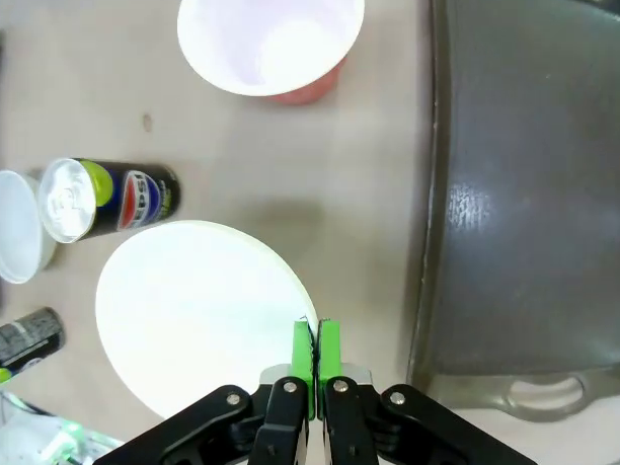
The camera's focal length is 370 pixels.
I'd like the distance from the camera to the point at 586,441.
27.6 cm.
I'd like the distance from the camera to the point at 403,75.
25.4 cm.
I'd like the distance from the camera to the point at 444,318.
27.6 cm.
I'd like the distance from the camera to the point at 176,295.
16.2 cm.
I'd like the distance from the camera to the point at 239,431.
9.2 cm.
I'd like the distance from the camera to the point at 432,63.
24.9 cm.
